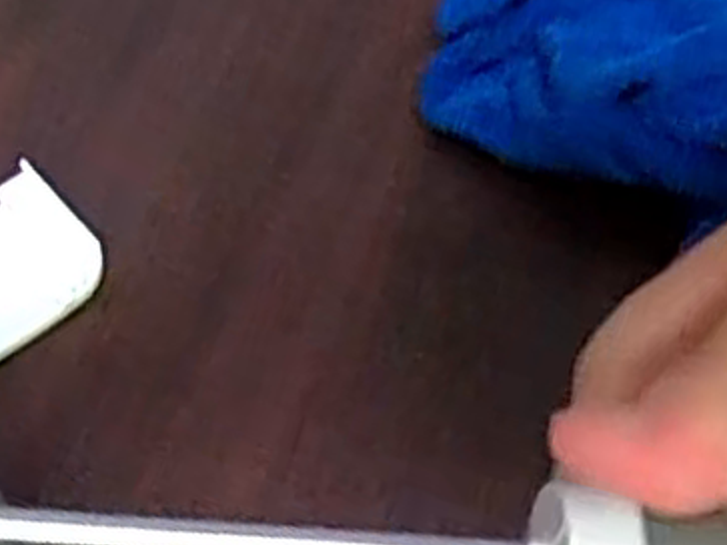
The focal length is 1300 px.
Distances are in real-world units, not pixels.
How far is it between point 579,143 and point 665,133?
30 mm

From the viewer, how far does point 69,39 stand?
657mm

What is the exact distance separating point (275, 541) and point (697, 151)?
29.4 cm

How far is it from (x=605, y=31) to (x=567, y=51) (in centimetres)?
1.6

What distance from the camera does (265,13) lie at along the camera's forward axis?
2.113 ft

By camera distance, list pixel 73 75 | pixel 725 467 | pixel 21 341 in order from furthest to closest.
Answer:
pixel 73 75 > pixel 21 341 > pixel 725 467

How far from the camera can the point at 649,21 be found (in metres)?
0.452

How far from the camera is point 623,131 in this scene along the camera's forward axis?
0.431 metres

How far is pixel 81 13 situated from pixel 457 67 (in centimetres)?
25.8

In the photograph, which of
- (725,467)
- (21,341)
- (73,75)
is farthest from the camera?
(73,75)

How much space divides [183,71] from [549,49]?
260mm

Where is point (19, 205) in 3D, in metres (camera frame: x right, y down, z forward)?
(-0.122, -0.024, 0.469)

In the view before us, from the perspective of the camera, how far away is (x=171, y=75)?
2.187 ft

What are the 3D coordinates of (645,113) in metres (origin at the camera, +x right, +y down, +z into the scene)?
(0.094, -0.053, 0.428)

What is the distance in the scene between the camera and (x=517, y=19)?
0.475 meters

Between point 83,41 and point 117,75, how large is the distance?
0.078ft

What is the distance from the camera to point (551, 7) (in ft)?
1.556

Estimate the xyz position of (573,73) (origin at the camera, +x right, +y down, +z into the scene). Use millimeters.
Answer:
(73, -69, 447)

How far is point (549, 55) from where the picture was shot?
458mm

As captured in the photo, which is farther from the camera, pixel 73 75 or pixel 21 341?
pixel 73 75

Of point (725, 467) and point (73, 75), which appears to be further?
point (73, 75)

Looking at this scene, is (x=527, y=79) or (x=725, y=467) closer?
(x=725, y=467)

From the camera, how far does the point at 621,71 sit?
1.439 feet
